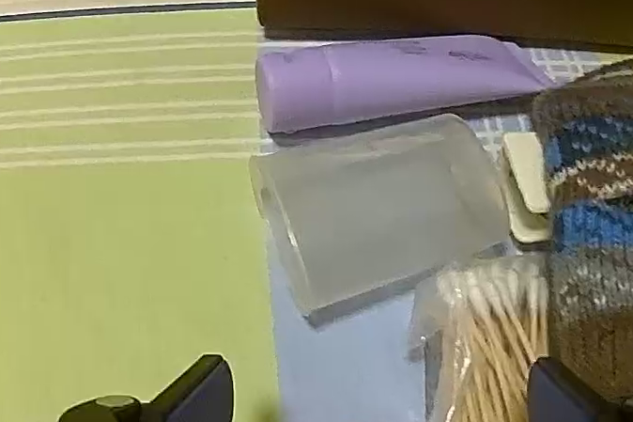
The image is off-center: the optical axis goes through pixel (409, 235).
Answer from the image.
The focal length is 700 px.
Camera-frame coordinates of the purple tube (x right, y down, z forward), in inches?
(-0.2, -1.7, 9.7)
